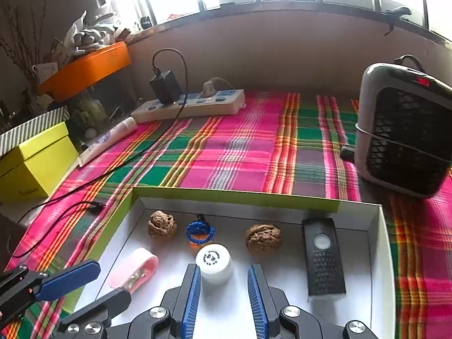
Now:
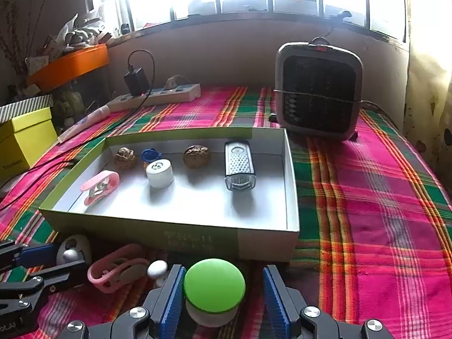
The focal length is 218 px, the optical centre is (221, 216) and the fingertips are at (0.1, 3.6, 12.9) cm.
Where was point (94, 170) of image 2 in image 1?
[124, 234]
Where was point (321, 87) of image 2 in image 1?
[417, 136]
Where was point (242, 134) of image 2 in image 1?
[324, 207]
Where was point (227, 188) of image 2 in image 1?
[307, 300]
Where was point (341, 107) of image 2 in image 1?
[436, 165]
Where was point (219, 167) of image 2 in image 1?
[294, 251]
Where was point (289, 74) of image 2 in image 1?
[383, 113]
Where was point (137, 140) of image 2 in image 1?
[177, 196]
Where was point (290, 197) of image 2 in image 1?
[383, 316]
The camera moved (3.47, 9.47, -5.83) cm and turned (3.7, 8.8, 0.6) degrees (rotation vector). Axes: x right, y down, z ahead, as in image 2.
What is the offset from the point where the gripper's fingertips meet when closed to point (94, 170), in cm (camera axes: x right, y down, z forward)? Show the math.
In image 1: (124, 234)
Lens distortion: too large to triangulate
Depth ≈ 24.8 cm
Right of the camera ≈ -16.7 cm
Down from the camera ≈ -6.0 cm
From the fingertips = (right, down, depth) − fingertips = (-16.7, -6.0, 24.8) − (0.1, 3.6, 12.9) = (-16.8, -9.6, 11.9) cm
Would the fingertips close on that exact spot? no
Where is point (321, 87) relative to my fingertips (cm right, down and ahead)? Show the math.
In image 1: (417, 136)
Lens distortion: too large to triangulate
Depth ≈ 21.4 cm
Right of the camera ≈ 12.3 cm
Down from the camera ≈ -15.8 cm
From the fingertips = (right, down, depth) − fingertips = (12.3, -15.8, 21.4) − (0.1, 3.6, 12.9) = (12.2, -19.4, 8.5) cm
Would the fingertips close on that exact spot? no
